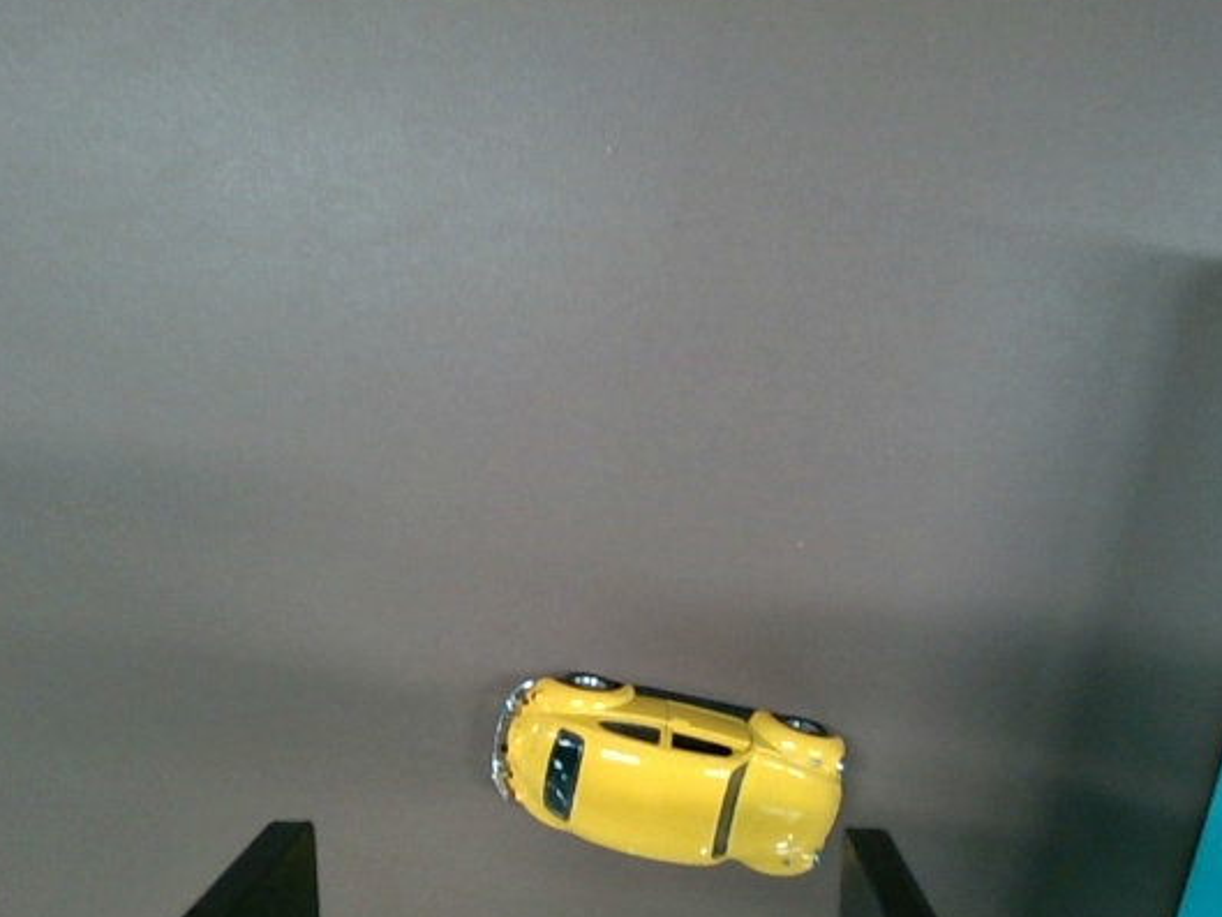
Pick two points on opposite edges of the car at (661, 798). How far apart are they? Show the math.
Actual size ≈ 4.9 cm
Edge pixels: (649, 860), (682, 699)
Apparent size = sqrt((682 - 649)^2 + (860 - 699)^2) = 164 px
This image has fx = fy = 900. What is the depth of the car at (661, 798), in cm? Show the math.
Depth = focal length * actual size / apparent size = 900 * 4.9 / 164 = 26.9 cm
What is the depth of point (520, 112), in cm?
26.9
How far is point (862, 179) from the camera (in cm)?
26.9
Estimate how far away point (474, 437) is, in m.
0.28
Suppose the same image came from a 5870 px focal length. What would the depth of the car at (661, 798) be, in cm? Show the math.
Depth = focal length * actual size / apparent size = 5870 * 4.9 / 164 = 175.4 cm
